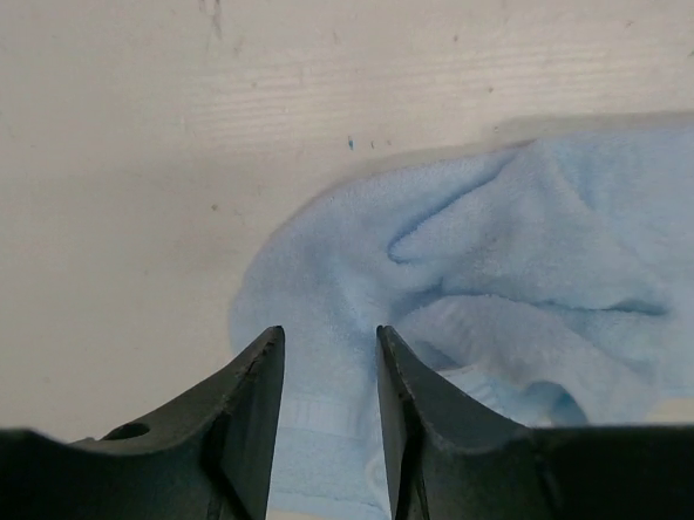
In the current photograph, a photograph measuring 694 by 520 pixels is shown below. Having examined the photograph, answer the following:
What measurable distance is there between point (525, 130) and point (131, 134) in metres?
0.195

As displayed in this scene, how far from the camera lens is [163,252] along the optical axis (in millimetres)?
247

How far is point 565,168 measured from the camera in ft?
0.638

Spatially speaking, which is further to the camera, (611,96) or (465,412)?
(611,96)

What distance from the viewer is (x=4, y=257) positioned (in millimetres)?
258

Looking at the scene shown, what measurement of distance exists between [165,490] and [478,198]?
18.1 centimetres

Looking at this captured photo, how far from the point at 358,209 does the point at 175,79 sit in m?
0.110

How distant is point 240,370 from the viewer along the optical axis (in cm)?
10.5

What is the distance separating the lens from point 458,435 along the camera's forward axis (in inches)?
2.70

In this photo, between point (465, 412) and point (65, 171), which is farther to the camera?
point (65, 171)

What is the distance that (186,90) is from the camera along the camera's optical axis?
0.224 meters

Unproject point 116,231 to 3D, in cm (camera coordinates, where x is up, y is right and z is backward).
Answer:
(1.5, -12.4, -24.7)

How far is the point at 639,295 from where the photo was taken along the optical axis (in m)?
0.210

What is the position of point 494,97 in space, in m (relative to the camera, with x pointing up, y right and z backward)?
(0.076, 0.069, -0.211)

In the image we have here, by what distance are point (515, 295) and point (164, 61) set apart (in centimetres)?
20.1

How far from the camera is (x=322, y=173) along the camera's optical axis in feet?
0.749

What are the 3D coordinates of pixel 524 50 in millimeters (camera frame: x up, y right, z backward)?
(95, 81, -204)

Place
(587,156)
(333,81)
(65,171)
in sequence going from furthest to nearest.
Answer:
(65,171) → (333,81) → (587,156)

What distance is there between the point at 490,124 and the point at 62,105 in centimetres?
21.3

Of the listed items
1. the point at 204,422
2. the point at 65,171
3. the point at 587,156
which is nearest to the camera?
the point at 204,422

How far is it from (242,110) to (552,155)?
146 millimetres

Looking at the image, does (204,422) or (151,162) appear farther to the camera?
(151,162)

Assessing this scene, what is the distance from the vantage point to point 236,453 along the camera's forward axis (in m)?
0.082
